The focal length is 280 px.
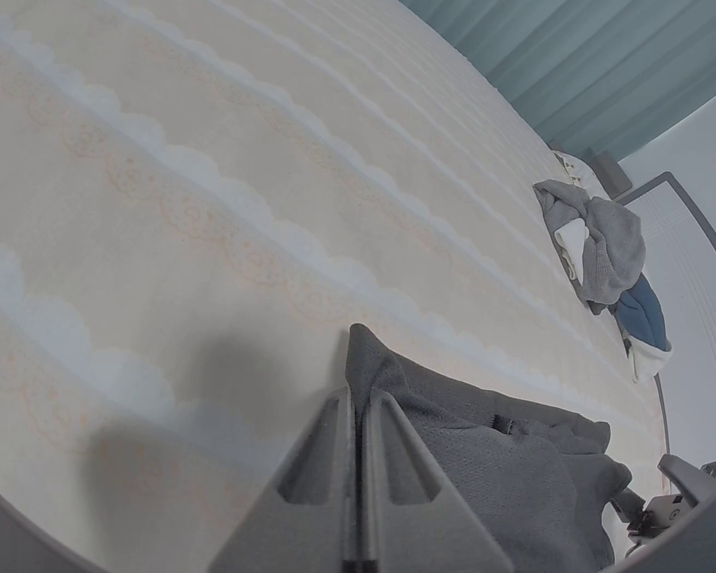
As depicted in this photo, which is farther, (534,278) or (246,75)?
(534,278)

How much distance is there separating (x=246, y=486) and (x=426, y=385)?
0.081 metres

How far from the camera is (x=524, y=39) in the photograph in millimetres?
845

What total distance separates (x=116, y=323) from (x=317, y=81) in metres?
0.196

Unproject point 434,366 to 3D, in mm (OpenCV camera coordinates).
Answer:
(38, 41, 139)

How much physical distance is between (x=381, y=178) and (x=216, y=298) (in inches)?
4.89

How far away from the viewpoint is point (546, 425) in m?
0.163

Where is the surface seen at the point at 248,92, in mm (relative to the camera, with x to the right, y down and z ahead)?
(-63, -108, 130)

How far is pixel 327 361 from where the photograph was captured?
10.8 cm

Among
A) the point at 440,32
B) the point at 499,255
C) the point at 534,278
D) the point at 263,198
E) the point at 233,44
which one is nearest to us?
the point at 263,198

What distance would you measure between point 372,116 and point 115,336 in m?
0.212

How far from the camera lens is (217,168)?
0.106 meters

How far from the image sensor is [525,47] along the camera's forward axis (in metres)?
0.874

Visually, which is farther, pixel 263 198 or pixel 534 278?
pixel 534 278

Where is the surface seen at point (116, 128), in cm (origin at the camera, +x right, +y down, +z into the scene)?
(-10.1, -6.2, 8.3)

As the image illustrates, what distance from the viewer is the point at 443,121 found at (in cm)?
28.6

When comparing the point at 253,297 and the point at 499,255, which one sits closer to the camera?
the point at 253,297

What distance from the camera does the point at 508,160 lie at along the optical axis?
39.5cm

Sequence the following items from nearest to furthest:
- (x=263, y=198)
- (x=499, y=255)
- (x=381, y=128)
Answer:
(x=263, y=198)
(x=381, y=128)
(x=499, y=255)

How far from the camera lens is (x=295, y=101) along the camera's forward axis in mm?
150

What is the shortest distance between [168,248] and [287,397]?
6.6 centimetres

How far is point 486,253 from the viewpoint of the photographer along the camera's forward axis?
0.706 feet

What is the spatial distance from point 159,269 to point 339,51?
0.260 metres
